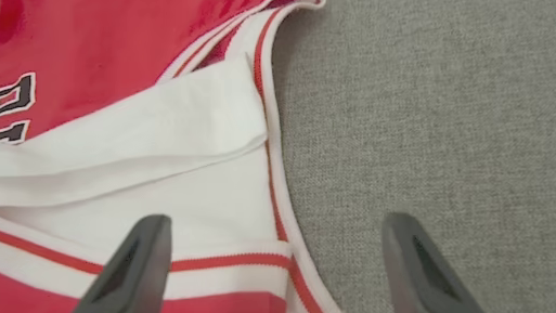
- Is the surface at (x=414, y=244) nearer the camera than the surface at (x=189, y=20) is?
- Yes
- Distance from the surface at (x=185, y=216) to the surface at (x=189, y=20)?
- 9.8cm
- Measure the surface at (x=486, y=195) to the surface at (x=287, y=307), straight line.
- 6.5cm
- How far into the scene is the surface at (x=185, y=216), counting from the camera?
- 17.1cm
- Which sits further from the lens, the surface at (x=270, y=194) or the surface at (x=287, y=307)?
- The surface at (x=270, y=194)
